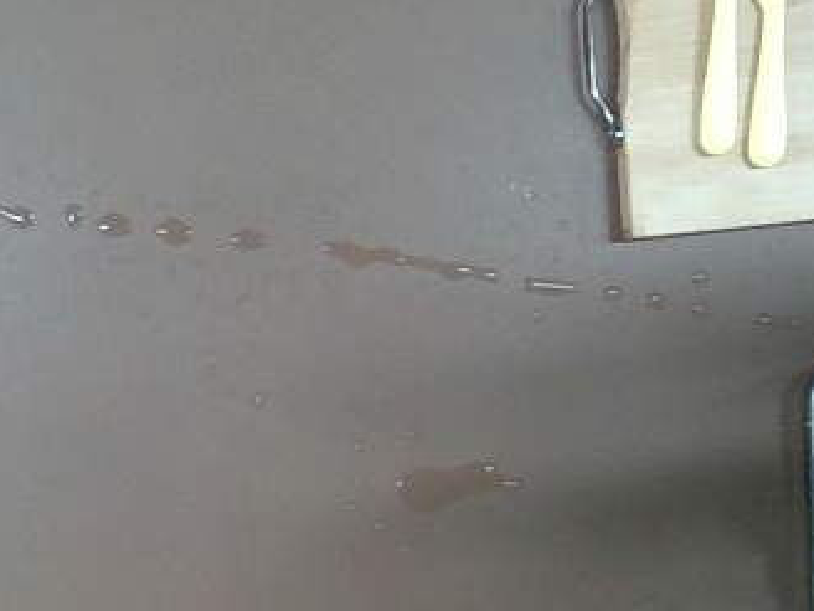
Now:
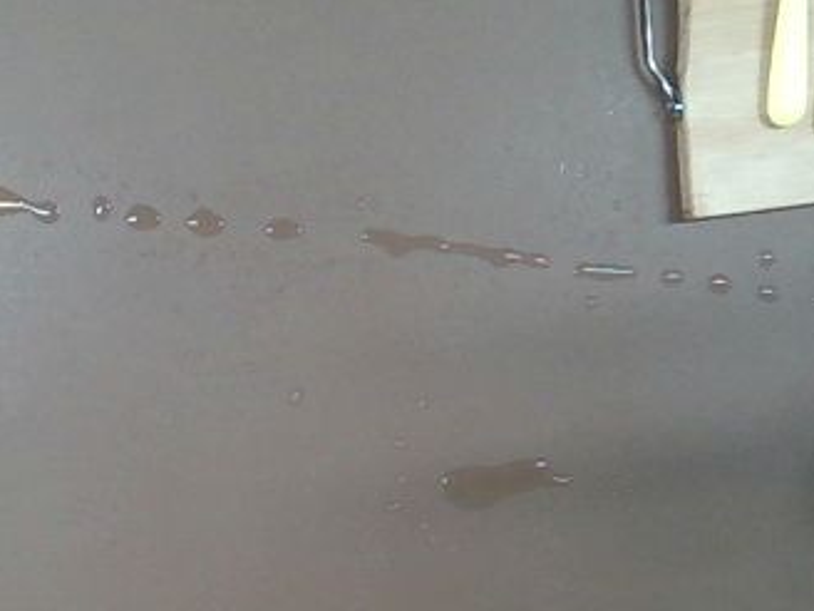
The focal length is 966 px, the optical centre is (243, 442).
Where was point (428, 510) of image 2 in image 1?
[383, 511]
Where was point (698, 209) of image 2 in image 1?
[637, 230]
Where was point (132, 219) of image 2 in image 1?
[104, 227]
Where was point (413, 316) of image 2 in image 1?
[370, 325]
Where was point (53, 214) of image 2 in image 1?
[27, 220]
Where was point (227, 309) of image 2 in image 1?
[193, 315]
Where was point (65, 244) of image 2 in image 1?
[38, 249]
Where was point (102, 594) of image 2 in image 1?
[67, 590]
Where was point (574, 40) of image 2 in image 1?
[523, 70]
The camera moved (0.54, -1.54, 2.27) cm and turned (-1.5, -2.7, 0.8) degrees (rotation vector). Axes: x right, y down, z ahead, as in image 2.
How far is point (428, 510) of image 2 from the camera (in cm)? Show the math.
Same point in image 1: (383, 511)
Lens distortion: small
With the camera's turn undone = (383, 511) rotated by (1.5, 2.7, -0.8) degrees = (430, 484)
Parallax in y = 484 − 510 = -26 px
Pixels from centre = 484 − 442 = 42 px
Depth = (focal length × move down − pixels from centre × move ahead) ÷ parallax = (966 × (-1.54) − 42 × 2.27) ÷ (-26) = (-1487.64 − 95.34) ÷ (-26) = -1582.98 ÷ (-26) = 60.9 cm
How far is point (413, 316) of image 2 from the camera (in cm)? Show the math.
Same point in image 1: (370, 325)
Lens distortion: small
With the camera's turn undone = (370, 325) rotated by (1.5, 2.7, -0.8) degrees = (415, 296)
Parallax in y = 296 − 316 = -20 px
Pixels from centre = 296 − 442 = -146 px
Depth = (focal length × move down − pixels from centre × move ahead) ÷ parallax = (966 × (-1.54) − (-146) × 2.27) ÷ (-20) = (-1487.64 − (-331.42)) ÷ (-20) = -1156.22 ÷ (-20) = 57.8 cm
